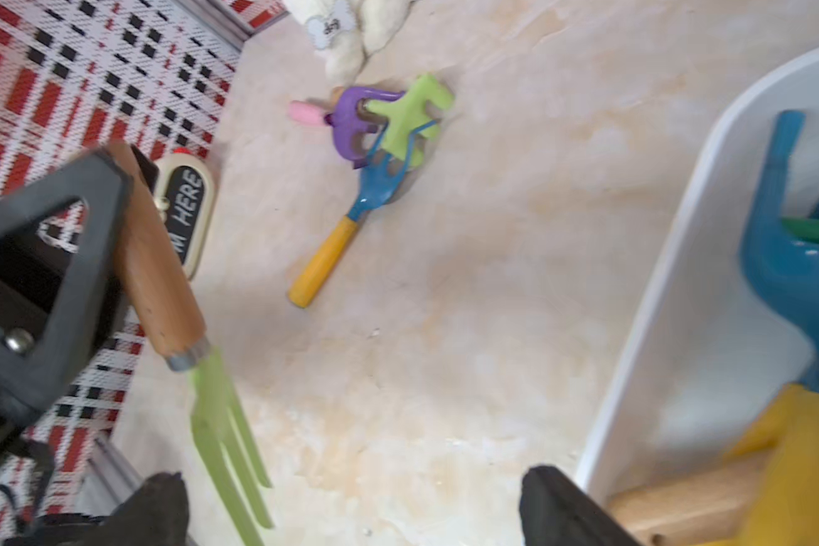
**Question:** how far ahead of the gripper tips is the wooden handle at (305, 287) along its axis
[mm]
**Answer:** 314 millimeters.

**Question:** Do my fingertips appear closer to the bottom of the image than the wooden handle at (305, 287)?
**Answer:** Yes.

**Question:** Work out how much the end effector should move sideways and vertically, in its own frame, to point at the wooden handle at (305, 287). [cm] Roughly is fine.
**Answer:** 5 centimeters to the left, 12 centimeters down.

